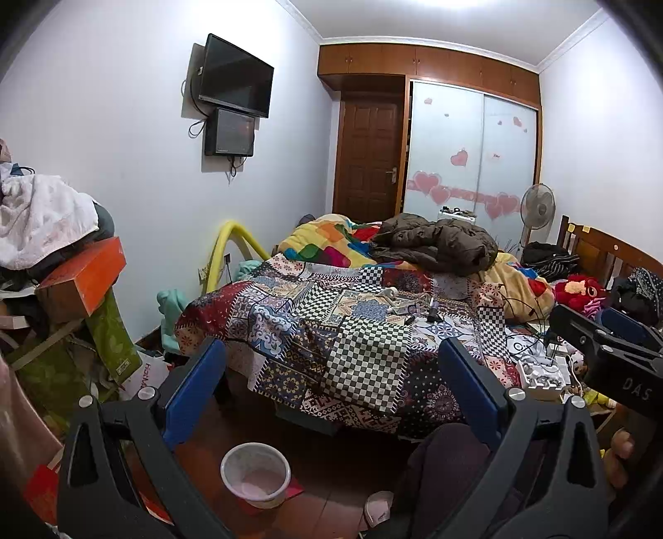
A straight line from the white bin at (256, 473) to the surface at (283, 220) would be 210.3 cm long.
From the viewpoint of this photo, the white bin at (256, 473) is 57.9 cm away.
The distance from the surface at (296, 430) to the surface at (355, 107) is 342.3 cm.
The surface at (307, 328) lies at a distance from the surface at (423, 141) of about 235.9 cm.
Between the surface at (307, 328) and the surface at (313, 272), the one lying at greater depth is the surface at (313, 272).
